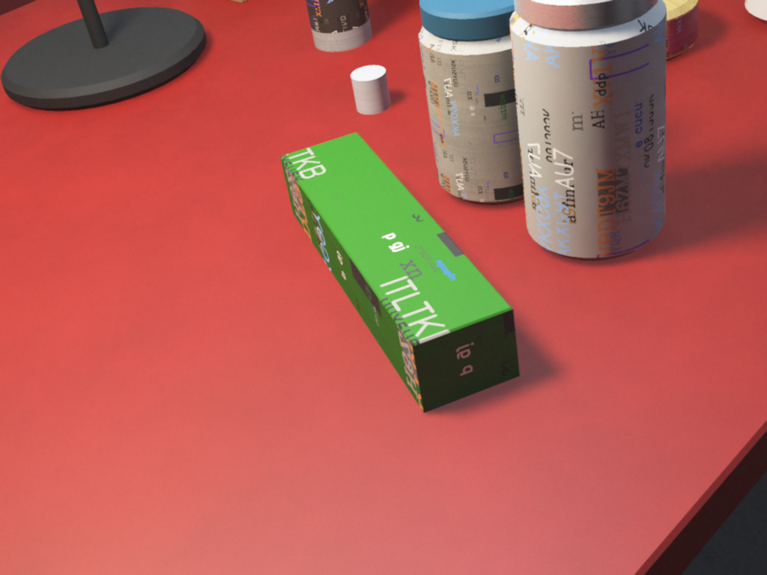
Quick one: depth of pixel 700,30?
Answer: 73.0 centimetres
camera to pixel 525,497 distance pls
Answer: 41.2 centimetres
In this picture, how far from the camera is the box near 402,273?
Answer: 47.8 centimetres
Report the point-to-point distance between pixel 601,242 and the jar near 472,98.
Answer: 10.2 centimetres
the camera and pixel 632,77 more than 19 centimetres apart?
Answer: yes
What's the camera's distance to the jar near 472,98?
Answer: 54.4 centimetres
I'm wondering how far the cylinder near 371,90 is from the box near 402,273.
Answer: 24.7 centimetres
